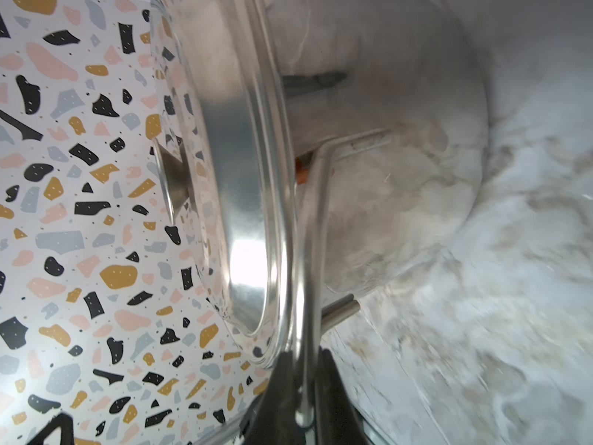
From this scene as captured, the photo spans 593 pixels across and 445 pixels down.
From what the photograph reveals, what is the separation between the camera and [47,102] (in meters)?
0.480

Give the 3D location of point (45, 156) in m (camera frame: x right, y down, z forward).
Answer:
(-0.475, -0.117, 0.489)

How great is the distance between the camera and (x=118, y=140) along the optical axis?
0.538 meters

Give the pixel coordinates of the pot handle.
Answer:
[313,231]

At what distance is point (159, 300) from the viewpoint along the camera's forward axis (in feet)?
2.005

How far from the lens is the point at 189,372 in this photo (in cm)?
66.3

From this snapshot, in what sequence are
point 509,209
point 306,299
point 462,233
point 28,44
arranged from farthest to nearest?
point 28,44 → point 462,233 → point 509,209 → point 306,299

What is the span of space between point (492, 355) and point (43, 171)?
728 millimetres

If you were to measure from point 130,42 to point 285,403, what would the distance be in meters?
0.690

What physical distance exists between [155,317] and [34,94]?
0.473 meters

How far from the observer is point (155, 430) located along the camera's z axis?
2.088 feet

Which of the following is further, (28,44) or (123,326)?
(123,326)

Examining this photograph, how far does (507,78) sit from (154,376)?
801 millimetres

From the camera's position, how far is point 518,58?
145mm

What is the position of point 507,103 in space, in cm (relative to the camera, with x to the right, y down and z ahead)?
(13.6, -7.1, 15.4)

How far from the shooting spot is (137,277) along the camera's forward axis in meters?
0.585

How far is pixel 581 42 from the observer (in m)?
0.123

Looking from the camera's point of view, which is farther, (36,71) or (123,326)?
(123,326)
